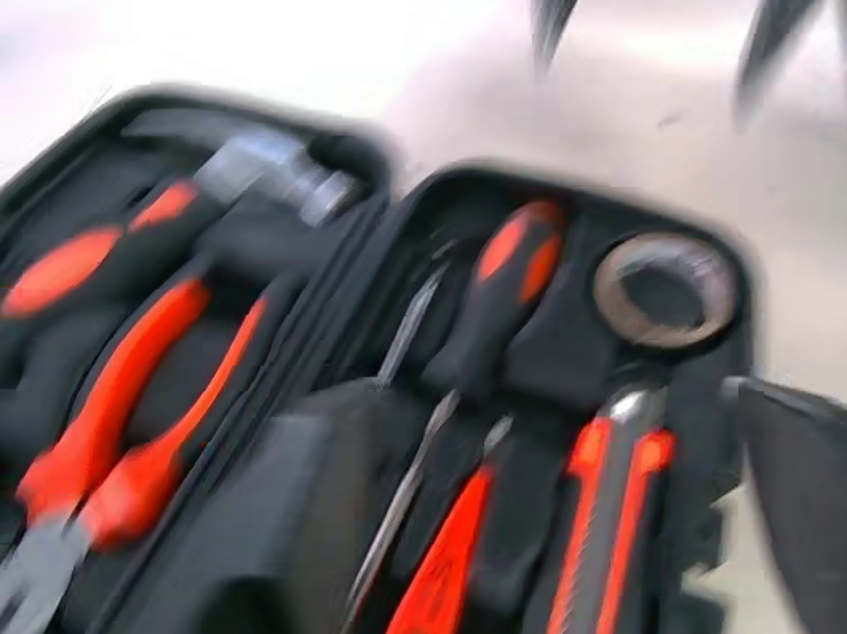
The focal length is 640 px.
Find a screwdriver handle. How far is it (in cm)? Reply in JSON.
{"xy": [516, 265], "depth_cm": 21.6}
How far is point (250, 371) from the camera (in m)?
0.187
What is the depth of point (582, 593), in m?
0.174
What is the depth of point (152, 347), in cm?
18.8
